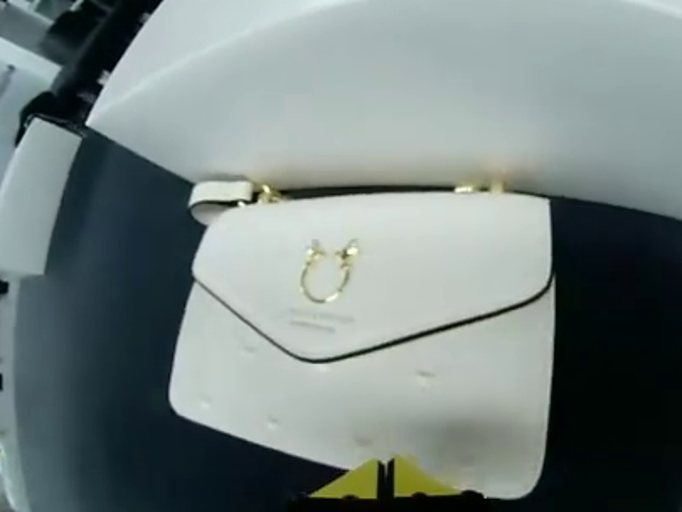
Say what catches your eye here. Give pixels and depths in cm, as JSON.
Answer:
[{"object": "white bag", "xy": [366, 344], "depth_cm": 13.7}, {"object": "gold clasp", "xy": [327, 270], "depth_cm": 16.0}]

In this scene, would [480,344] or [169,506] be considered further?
[169,506]

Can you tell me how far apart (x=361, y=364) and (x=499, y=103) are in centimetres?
12.6

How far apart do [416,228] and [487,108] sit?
0.208 ft

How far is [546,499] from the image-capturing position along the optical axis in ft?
0.44

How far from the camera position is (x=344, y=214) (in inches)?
6.74

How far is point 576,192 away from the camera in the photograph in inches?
6.75

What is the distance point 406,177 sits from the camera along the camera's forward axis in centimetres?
21.6

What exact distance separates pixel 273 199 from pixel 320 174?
3.6cm

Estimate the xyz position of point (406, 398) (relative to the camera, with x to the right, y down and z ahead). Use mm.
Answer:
(25, 55, 128)

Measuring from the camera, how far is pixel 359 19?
10.7cm

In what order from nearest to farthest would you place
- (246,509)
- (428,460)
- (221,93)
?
(428,460) < (221,93) < (246,509)

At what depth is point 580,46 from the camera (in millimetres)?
86

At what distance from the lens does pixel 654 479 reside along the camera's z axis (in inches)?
4.22

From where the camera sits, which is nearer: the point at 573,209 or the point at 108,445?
the point at 573,209

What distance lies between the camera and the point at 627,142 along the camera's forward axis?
119 mm

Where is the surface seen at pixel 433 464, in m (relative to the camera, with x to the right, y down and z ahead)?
(0.034, 0.078, 0.115)

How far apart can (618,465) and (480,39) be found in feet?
0.69
